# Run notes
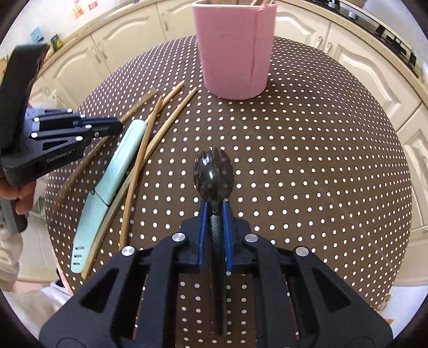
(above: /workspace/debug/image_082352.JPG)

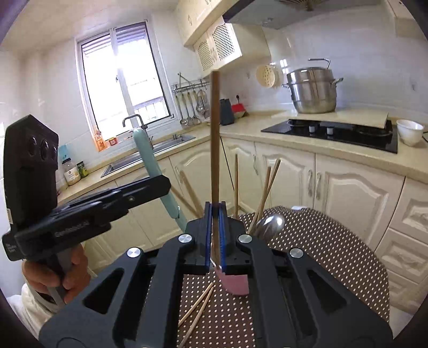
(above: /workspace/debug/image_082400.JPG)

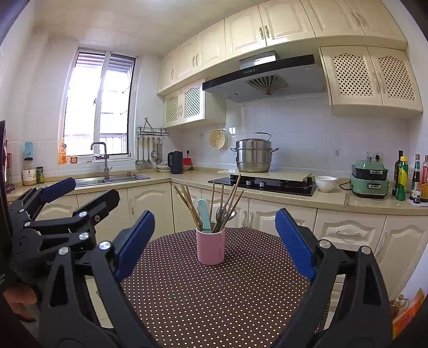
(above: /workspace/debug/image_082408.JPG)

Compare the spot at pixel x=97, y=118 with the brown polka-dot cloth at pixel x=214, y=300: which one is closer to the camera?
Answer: the brown polka-dot cloth at pixel x=214, y=300
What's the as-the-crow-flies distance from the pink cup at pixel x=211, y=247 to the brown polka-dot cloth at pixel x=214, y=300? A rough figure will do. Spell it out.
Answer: one hundred fifty-three millimetres
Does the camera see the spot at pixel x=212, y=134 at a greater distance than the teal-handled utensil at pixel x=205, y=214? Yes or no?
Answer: yes
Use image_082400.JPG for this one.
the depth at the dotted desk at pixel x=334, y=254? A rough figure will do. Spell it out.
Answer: two hundred forty-three millimetres
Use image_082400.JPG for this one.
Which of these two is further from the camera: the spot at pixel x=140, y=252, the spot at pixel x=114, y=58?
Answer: the spot at pixel x=114, y=58
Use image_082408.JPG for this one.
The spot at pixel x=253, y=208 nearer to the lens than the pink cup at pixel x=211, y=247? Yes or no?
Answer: no
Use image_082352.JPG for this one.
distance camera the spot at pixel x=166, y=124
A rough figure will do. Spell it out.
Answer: one hundred seventy-two millimetres
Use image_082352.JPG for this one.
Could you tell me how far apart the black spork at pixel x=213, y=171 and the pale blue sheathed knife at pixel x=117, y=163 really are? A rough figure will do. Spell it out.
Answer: one hundred four millimetres
